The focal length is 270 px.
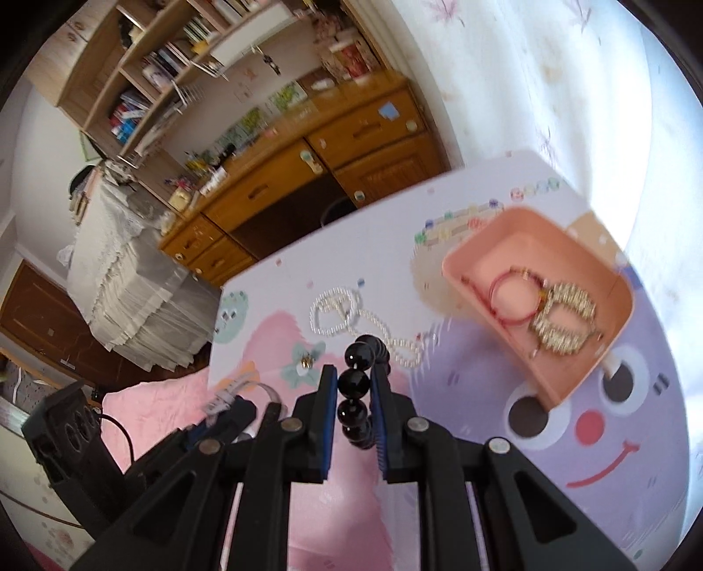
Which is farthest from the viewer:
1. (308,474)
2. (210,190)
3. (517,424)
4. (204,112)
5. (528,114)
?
(204,112)

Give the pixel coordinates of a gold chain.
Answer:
(563, 321)

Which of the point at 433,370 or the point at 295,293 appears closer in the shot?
the point at 433,370

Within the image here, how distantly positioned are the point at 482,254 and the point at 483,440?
0.648 feet

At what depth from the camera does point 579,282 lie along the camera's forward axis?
0.206m

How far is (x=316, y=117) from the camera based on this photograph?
2.134 ft

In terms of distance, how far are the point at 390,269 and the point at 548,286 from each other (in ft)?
0.644

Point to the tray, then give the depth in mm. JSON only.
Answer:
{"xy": [505, 245], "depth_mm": 272}

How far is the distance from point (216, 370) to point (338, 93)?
0.919m

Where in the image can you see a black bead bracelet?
[356, 381]

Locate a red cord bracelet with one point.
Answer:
(505, 294)

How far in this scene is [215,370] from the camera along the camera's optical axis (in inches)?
17.23

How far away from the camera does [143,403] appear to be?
818mm

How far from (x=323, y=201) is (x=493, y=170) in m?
1.002

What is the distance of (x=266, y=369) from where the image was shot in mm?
374

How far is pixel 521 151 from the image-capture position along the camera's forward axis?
0.321 m

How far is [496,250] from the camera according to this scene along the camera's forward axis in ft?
0.904

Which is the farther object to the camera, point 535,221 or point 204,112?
point 204,112

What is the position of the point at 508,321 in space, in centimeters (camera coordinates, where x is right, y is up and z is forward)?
(15.3, -1.9, 23.3)

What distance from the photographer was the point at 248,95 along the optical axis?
2.974 feet

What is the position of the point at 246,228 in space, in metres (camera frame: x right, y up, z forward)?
(-0.453, 0.319, 1.057)
